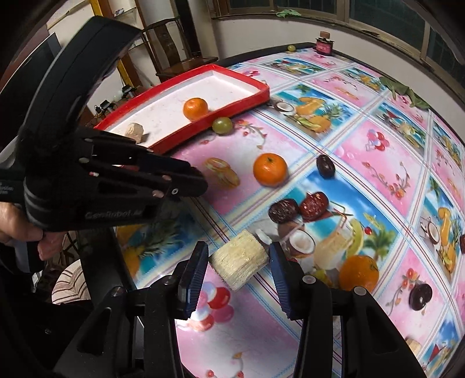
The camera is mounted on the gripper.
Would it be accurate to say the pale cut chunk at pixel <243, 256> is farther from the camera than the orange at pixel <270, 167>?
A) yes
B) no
B)
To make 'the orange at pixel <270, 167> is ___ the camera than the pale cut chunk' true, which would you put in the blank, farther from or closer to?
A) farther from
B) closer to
A)
